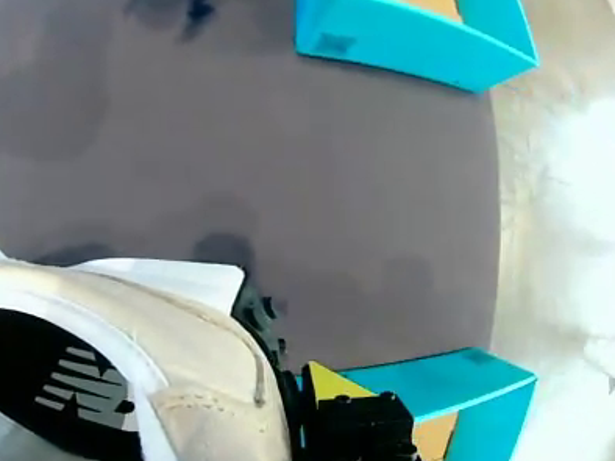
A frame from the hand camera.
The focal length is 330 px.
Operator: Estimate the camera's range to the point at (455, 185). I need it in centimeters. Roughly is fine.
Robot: Roughly 44 cm.
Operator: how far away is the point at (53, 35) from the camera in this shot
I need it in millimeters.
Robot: About 294 mm from the camera.
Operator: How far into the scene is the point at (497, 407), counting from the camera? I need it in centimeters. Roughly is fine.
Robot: That's 38 cm.
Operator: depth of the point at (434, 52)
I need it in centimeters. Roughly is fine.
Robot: Depth: 35 cm.
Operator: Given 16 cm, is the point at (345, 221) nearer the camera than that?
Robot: nope
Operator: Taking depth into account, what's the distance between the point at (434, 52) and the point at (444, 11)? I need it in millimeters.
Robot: About 192 mm apart.
